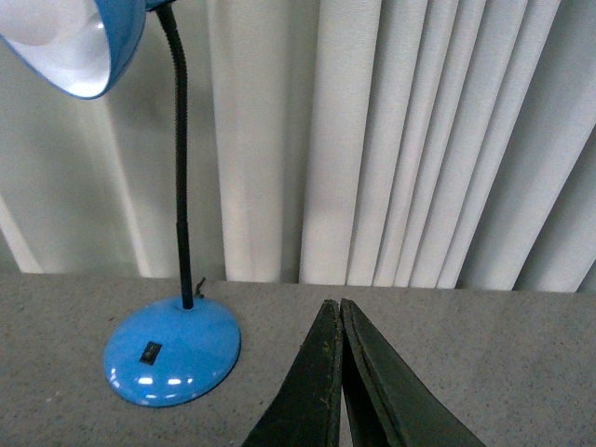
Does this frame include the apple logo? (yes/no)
no
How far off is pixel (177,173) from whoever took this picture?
approximately 33.0cm
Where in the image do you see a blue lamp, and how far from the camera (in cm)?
(172,358), 35.8cm
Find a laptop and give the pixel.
not visible
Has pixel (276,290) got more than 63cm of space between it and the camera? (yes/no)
no
